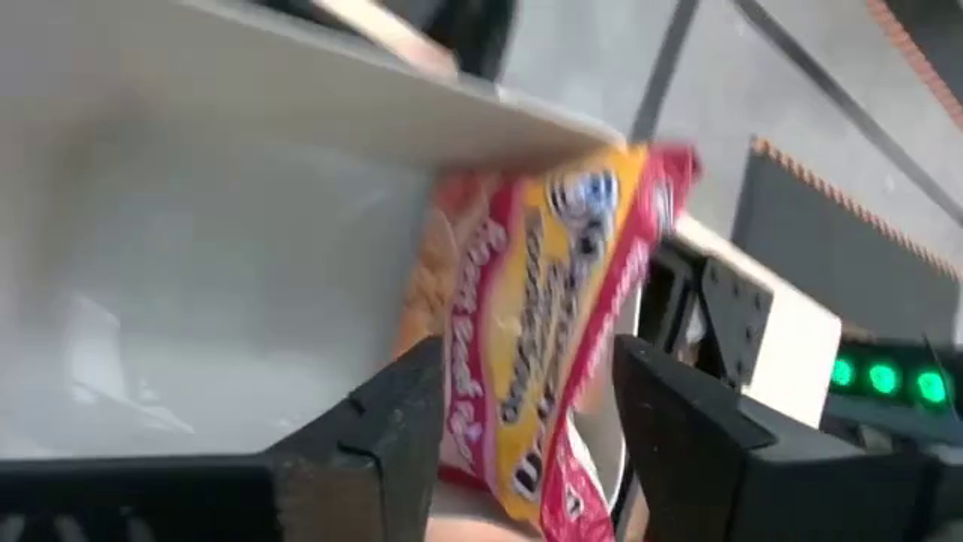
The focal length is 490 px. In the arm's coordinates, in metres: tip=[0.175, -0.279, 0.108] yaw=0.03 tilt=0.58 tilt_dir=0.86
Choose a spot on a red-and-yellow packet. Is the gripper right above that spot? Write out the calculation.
Red-and-yellow packet: pixel (557, 339)
Going straight down, the gripper lands at: (417, 327)
Offset right in the image ≈ 0.024 m
Offset up in the image ≈ 0.000 m
Image right, in the arm's axes = (cos(yaw), sin(yaw)) = (cos(0.03), sin(0.03)) = (1.000, 0.030)
Image up, in the arm's axes = (-sin(yaw), cos(yaw)) = (-0.030, 1.000)
Move = offset right * image right + offset up * image up = 0.024 * (1.000, 0.030) + 0.000 * (-0.030, 1.000) = (0.024, 0.001) m
New position = tip + move = (0.175, -0.279) + (0.024, 0.001) = (0.199, -0.278) m
Length of the move = sqrt(0.024^2 + 0.001^2) = 0.024 m
Lined up (within 0.02 m)? 0.024 >= 0.02, so no
